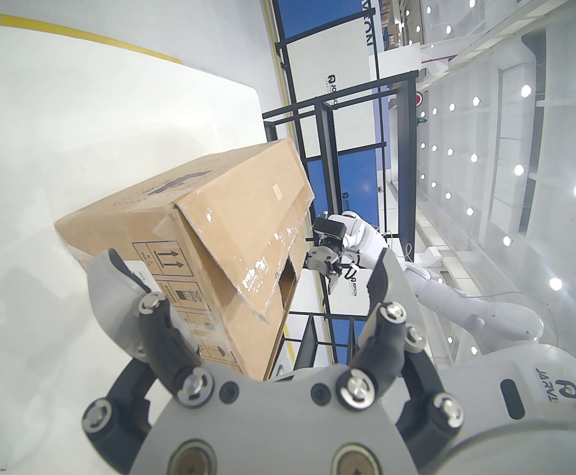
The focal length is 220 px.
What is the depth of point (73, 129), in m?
0.21
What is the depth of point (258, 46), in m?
2.13
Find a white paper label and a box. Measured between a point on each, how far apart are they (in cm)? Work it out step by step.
White paper label: pixel (137, 266), depth ≈ 17.3 cm
Box: pixel (213, 233), depth ≈ 14.5 cm
Offset across the image ≈ 7.6 cm
Depth offset = 17.3 - 14.5 = 2.8 cm
Straight-line distance = √(offset across the image² + depth offset²) = √(7.6² + 2.8²) = 8.1 cm
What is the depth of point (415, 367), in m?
0.07
